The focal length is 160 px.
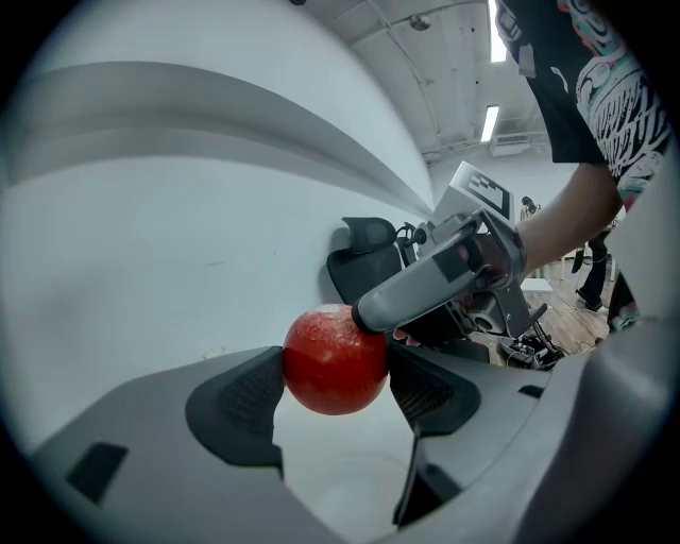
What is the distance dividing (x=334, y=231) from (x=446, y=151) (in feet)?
14.172

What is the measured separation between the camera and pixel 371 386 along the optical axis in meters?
0.077

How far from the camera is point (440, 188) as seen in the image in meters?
3.562

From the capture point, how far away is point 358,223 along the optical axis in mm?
703

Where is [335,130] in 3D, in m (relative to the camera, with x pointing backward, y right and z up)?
(-0.509, -0.018, 0.546)

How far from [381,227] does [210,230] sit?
72.5 cm

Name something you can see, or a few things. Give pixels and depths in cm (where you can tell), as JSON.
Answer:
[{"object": "apple", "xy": [335, 362], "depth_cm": 7.4}, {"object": "plate", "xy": [356, 490]}]

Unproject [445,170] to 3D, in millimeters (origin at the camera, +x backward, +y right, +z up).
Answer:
(-3378, 2782, 2624)

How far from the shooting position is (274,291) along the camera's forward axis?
478 millimetres

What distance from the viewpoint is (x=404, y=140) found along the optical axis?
1.529 metres

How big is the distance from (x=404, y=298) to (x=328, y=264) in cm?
52.2

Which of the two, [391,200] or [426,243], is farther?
[391,200]

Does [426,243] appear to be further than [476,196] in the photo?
Yes

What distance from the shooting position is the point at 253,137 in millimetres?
405

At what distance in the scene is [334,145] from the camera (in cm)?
60.9

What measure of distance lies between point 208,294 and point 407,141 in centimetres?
254.9

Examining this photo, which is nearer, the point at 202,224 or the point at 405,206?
the point at 202,224

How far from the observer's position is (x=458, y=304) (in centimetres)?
14.9
